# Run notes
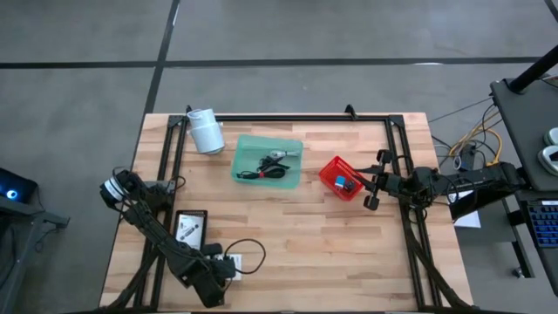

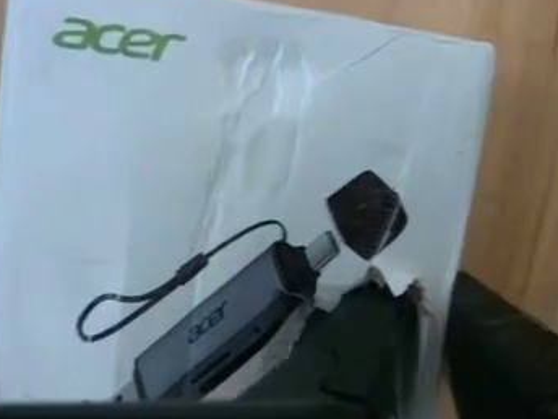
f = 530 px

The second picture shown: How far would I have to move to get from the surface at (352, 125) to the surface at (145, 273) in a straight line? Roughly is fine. 2 inches
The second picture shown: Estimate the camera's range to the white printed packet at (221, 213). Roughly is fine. 4 inches
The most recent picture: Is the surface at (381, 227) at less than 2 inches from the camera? no
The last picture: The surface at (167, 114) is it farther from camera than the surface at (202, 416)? yes
